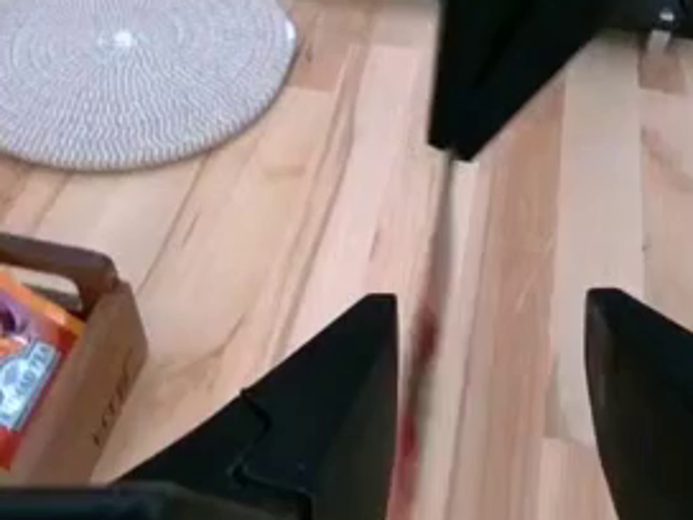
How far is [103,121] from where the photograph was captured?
442mm

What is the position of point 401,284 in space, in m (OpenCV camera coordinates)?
(0.026, 0.011, 0.387)

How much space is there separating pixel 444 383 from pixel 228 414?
287mm

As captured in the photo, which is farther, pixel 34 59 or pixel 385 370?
pixel 34 59

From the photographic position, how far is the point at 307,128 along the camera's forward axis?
0.450 meters

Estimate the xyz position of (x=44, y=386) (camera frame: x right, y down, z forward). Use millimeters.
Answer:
(-106, 44, 309)

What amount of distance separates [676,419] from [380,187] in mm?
352

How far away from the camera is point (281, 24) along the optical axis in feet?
1.615

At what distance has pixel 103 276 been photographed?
0.316 metres

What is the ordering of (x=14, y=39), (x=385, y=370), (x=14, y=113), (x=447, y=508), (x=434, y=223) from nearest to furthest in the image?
1. (x=385, y=370)
2. (x=447, y=508)
3. (x=434, y=223)
4. (x=14, y=113)
5. (x=14, y=39)

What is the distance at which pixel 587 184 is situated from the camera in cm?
42.5

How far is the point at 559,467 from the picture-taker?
1.086ft

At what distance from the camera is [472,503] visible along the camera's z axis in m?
0.323

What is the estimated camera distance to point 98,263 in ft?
1.031

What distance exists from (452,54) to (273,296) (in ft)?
0.861

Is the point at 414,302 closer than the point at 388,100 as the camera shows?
Yes

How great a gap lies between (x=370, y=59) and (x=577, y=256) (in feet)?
0.582

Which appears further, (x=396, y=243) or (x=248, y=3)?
(x=248, y=3)

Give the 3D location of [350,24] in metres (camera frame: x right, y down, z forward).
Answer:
(0.003, -0.147, 0.508)

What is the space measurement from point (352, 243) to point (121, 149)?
0.130 meters

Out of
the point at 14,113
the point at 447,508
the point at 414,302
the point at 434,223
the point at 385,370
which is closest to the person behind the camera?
the point at 385,370

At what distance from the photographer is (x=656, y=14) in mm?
485

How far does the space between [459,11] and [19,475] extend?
0.744 feet
